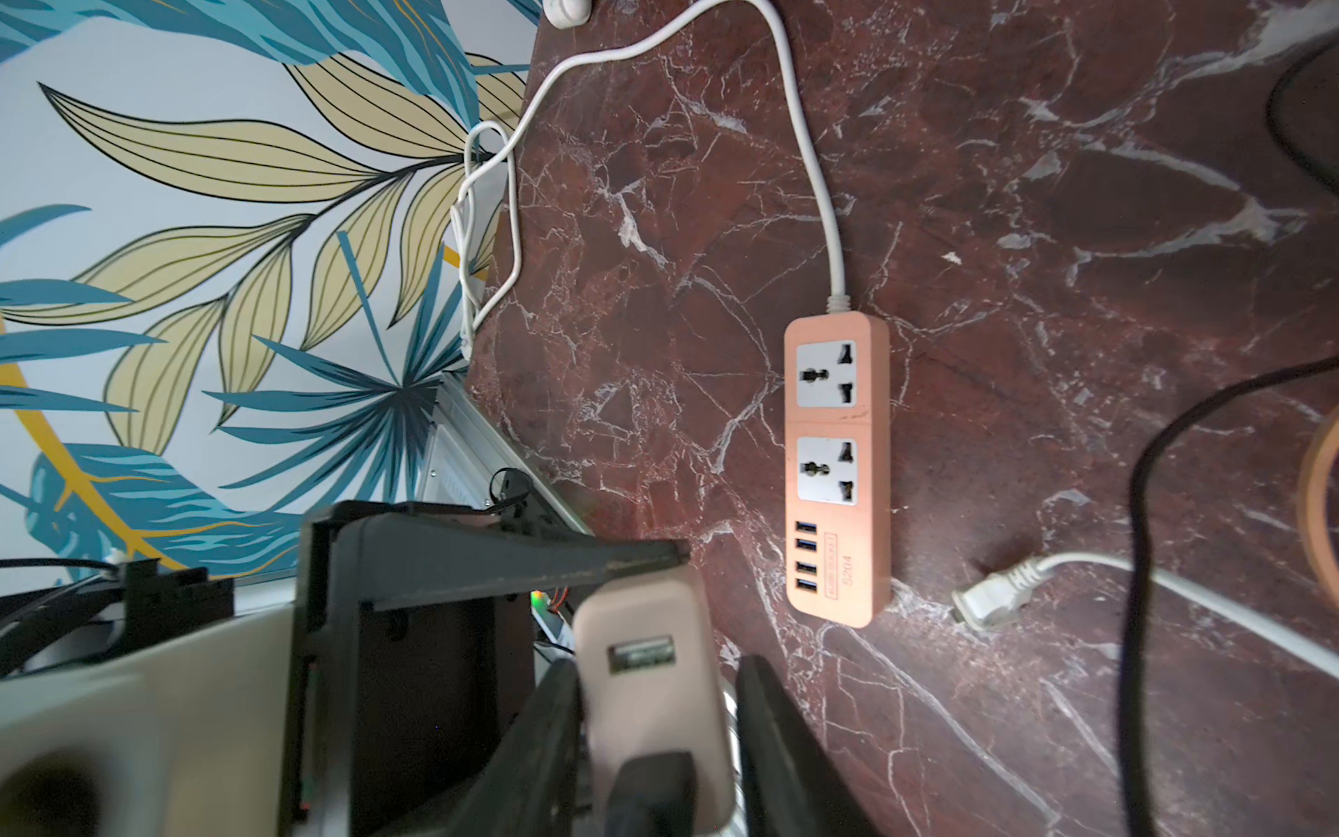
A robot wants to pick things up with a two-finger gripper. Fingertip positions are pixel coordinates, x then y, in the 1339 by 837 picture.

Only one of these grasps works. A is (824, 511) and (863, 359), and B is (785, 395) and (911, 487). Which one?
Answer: B

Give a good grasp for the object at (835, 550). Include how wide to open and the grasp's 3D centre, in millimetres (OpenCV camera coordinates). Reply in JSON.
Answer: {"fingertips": [[776, 476], [928, 507]], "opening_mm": 88, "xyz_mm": [110, 43, 278]}

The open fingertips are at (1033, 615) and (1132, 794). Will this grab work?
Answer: No

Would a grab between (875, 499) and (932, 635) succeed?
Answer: No

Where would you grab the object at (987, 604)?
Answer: [[988, 538], [1057, 617]]

